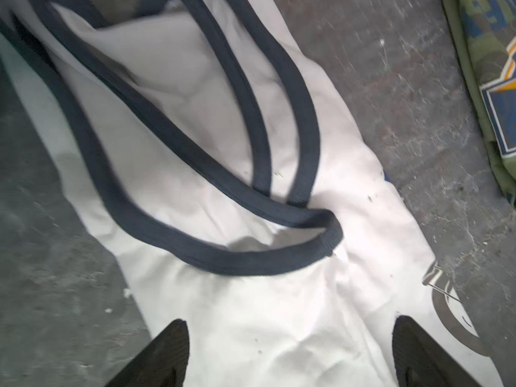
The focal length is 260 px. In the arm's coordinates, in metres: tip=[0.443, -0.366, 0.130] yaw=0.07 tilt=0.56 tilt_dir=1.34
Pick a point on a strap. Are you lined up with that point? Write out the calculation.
Strap: pixel (223, 262)
Going straight down, the gripper lands at: (263, 273)
Offset right in the image ≈ -0.029 m
Offset up in the image ≈ 0.009 m
Image right, in the arm's axes = (cos(yaw), sin(yaw)) = (cos(0.07), sin(0.07)) = (0.998, 0.070)
Image up, in the arm's axes = (-sin(yaw), cos(yaw)) = (-0.070, 0.998)
Move = offset right × image right + offset up × image up = -0.029 × (0.998, 0.070) + 0.009 × (-0.070, 0.998) = (-0.030, 0.007) m
Target = tip + move = (0.443, -0.366) + (-0.030, 0.007) = (0.413, -0.359) m
Distance to move = √((-0.030)² + 0.007²) = 0.031 m
Lined up (within 0.02 m)? 0.031 ≥ 0.02, so no
